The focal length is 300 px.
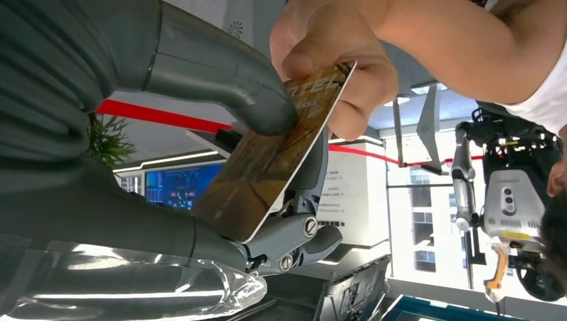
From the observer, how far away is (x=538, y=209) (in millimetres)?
1496

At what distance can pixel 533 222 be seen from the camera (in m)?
1.510
